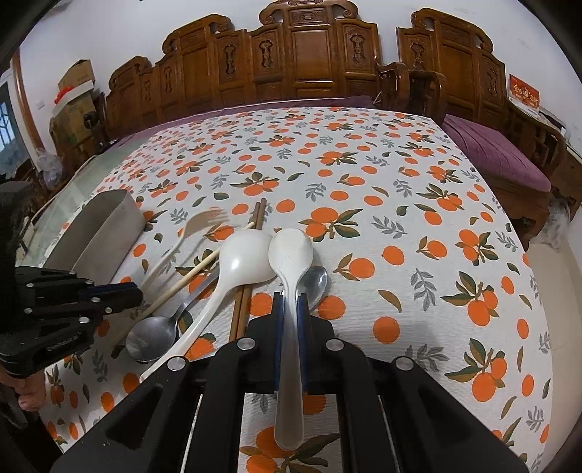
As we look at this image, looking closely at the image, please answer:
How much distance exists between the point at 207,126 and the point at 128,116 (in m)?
1.459

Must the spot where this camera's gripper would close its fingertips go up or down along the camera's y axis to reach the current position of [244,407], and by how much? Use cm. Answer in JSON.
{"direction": "down", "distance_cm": 7.3}

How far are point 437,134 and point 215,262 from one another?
49.7 centimetres

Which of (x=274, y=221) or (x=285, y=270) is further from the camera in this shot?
(x=274, y=221)

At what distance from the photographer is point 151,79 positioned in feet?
3.368

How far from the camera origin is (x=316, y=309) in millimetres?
164

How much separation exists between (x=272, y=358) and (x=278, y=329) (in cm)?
1.7

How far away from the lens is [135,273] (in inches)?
8.19

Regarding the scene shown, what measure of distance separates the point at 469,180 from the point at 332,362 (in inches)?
13.59

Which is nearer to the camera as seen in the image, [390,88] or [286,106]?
[390,88]

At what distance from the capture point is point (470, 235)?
187mm

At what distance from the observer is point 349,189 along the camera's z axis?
25.4cm

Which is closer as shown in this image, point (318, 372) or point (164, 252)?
point (318, 372)

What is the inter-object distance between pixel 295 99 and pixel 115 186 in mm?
946

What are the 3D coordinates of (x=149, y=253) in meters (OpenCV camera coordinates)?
(-0.164, 0.010, 0.226)

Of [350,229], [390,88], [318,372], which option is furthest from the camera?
[390,88]

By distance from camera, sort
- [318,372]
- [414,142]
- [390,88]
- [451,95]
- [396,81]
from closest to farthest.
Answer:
[318,372], [414,142], [396,81], [390,88], [451,95]

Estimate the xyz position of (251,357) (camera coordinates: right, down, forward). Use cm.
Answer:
(-1.4, 4.1, 7.4)

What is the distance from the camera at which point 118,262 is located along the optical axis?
21.6cm

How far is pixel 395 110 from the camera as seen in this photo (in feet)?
1.708

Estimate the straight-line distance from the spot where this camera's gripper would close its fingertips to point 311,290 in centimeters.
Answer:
3.6

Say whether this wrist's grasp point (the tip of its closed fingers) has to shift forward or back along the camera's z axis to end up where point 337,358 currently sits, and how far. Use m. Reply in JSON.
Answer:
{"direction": "back", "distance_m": 0.057}

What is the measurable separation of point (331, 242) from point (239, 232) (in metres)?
0.084

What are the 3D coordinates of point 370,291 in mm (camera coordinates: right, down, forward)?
(64, 36, 168)

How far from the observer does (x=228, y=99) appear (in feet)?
3.506

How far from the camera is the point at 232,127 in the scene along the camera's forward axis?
0.467 metres

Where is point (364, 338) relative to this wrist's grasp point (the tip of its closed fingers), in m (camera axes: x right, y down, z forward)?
(0.052, 0.029, 0.015)
